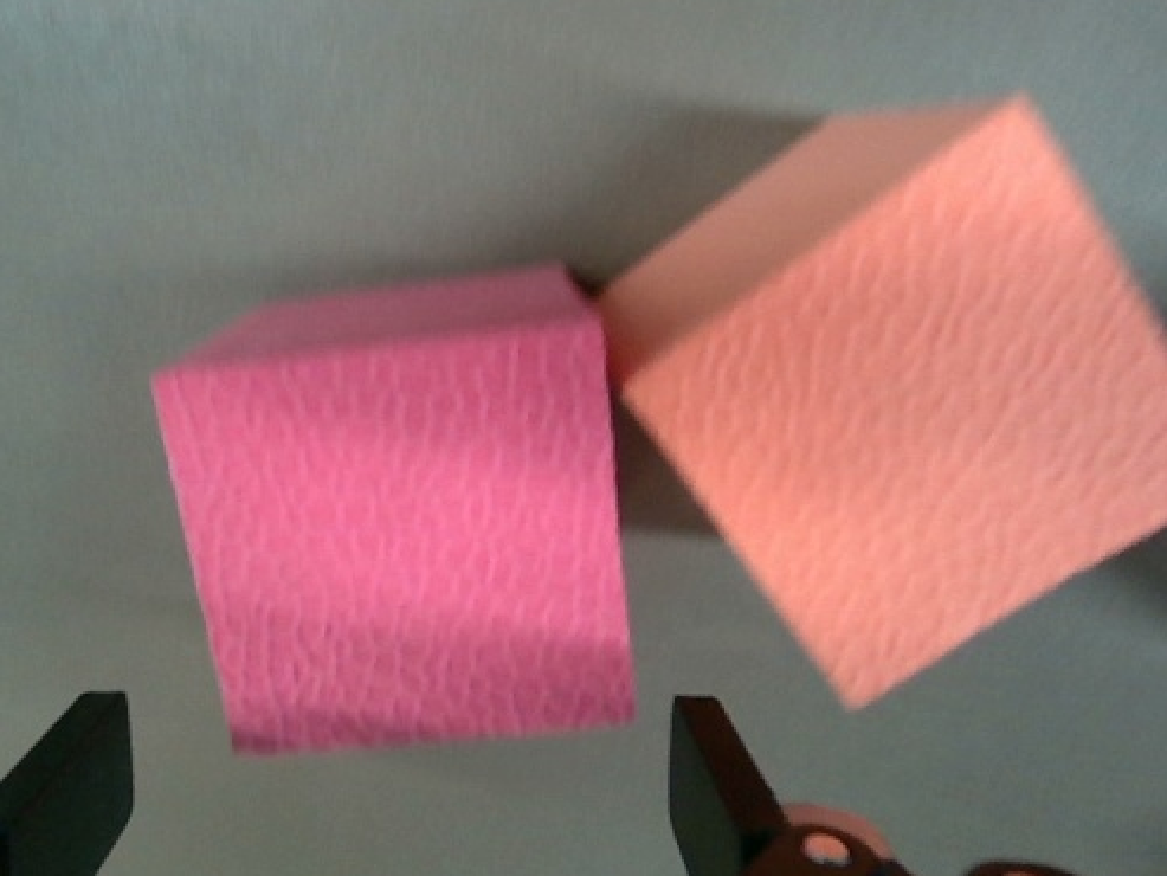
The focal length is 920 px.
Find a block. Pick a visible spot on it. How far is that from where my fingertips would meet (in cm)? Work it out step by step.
Where the fingertips would meet: at (399, 747), depth ≈ 16.4 cm
Block: at (900, 361), depth ≈ 11.7 cm
Forward = object depth − fingertip depth = 11.7 − 16.4 = -4.7 cm
Right of the fingertips ≈ 6.7 cm
Down from the fingertips ≈ -6.7 cm
Total distance = √(forward² + right² + down²) = √((-4.7)² + 6.7² + (-6.7)²) = 10.6 cm
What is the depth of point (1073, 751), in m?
0.20
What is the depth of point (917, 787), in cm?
20.5
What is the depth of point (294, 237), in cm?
17.7
